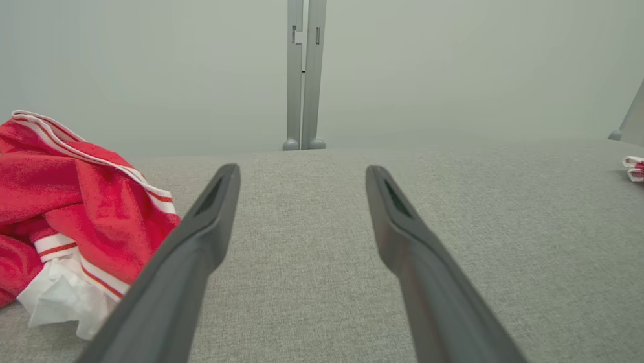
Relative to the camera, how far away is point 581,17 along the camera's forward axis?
77.5cm

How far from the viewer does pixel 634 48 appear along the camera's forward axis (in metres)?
0.857

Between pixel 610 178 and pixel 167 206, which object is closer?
pixel 167 206

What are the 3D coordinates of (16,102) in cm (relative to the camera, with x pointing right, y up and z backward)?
(-64.6, 16.4, -58.4)

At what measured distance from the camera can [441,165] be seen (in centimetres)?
43.9

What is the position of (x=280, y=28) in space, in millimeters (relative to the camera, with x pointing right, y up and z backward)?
(-87, 323, -640)

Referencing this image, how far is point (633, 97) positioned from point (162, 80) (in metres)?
1.295

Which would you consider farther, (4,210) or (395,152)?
(395,152)

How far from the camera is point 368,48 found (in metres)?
0.703

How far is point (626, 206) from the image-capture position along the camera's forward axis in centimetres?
38.1

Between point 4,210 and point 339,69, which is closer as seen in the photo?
point 4,210

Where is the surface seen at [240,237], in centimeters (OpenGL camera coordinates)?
(-7.4, -5.1, -28.6)

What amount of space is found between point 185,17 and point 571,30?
2.994 ft

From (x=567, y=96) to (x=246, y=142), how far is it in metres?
0.880

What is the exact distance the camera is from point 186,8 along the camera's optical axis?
57.7 centimetres

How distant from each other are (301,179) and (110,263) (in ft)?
0.733

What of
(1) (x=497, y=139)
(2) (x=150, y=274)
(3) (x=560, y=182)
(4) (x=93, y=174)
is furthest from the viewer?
(1) (x=497, y=139)

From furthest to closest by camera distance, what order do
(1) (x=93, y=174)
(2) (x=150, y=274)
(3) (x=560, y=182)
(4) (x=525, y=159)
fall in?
(4) (x=525, y=159)
(3) (x=560, y=182)
(1) (x=93, y=174)
(2) (x=150, y=274)

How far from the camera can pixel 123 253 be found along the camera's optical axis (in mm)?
196

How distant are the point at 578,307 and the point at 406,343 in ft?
0.475

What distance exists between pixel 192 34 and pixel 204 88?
11.4 cm

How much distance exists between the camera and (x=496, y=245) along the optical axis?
306 millimetres

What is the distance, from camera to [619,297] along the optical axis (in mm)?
269
